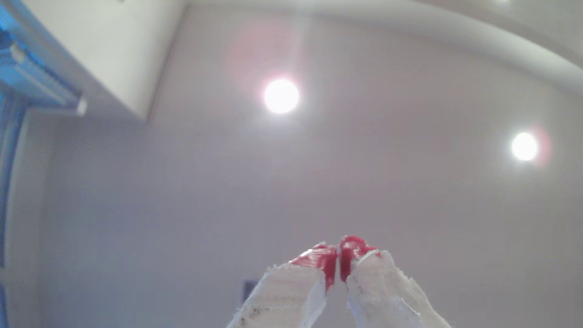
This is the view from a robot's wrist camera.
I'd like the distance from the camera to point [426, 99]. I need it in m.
0.817 metres
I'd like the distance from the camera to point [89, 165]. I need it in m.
0.760 metres
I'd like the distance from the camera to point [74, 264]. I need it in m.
0.720 metres
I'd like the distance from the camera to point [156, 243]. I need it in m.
0.740 metres
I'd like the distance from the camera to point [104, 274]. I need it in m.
0.722 metres
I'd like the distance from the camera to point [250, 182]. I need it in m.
0.769 metres
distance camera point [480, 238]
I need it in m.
0.768 metres
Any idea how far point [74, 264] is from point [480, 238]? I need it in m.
0.971 metres
